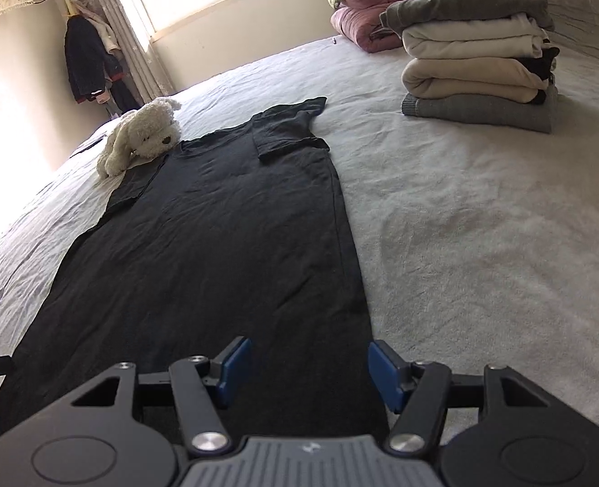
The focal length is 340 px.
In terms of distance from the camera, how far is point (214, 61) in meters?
2.377

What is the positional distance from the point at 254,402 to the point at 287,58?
1287 millimetres

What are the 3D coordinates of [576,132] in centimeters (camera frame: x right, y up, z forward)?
(31.5, 13.5, 27.3)

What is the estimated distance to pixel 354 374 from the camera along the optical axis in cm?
17.5

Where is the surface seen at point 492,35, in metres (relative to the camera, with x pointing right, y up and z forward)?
(0.217, 0.243, 0.283)

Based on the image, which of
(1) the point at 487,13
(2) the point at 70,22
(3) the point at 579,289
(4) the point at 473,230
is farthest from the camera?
(2) the point at 70,22

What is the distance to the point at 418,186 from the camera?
288 millimetres

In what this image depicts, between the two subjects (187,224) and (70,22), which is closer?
(187,224)

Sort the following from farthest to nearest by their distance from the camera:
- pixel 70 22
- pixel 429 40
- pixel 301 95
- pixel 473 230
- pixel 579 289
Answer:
pixel 70 22
pixel 301 95
pixel 429 40
pixel 473 230
pixel 579 289

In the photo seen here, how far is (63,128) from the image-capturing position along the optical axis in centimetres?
201.3

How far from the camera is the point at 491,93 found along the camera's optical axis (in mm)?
326

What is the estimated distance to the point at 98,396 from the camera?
6.7 centimetres

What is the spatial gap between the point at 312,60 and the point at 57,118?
2164 millimetres

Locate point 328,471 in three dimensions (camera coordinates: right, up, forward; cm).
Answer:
(0.5, -3.9, 4.8)

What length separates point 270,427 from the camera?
166 millimetres

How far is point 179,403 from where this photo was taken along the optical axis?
6.8 cm

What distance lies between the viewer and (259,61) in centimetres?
139.0

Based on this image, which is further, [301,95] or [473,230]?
[301,95]

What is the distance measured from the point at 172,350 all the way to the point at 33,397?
196mm

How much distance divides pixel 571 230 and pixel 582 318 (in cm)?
8.0

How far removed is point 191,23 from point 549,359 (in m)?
2.911

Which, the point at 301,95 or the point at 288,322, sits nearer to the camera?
the point at 288,322

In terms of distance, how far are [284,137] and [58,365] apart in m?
0.412
